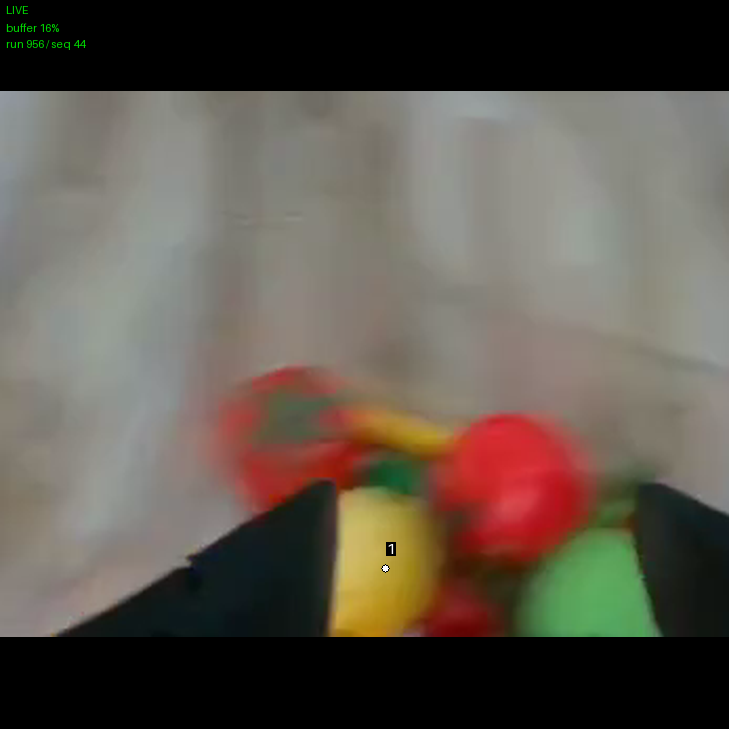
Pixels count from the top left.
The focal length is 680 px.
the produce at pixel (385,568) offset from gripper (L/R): left: 2.4 centimeters
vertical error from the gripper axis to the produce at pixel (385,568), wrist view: down: 7.9 centimeters
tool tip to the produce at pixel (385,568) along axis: 9.9 centimeters
